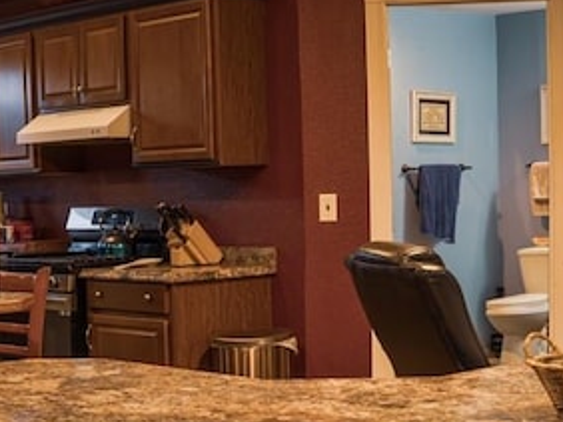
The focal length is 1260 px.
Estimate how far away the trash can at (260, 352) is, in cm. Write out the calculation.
Endpoints: (211, 357), (298, 354)
Real size ~ 36.8 cm
Size in pixels = sqrt((298 - 211)**2 + (357 - 354)**2) = 87 px
Distance from the camera = focal length * real size / size in pixels = 1260 * 36.8 / 87 = 533.0 cm
